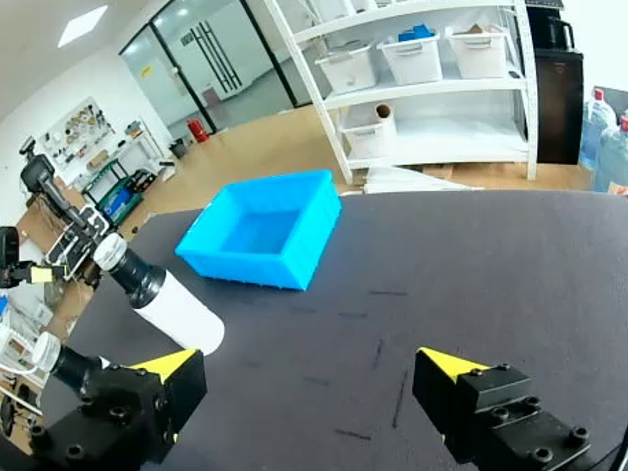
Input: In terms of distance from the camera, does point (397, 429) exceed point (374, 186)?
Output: No
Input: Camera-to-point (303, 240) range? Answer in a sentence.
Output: It's about 361mm away.
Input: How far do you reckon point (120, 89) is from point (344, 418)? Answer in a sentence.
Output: It's about 5470mm.
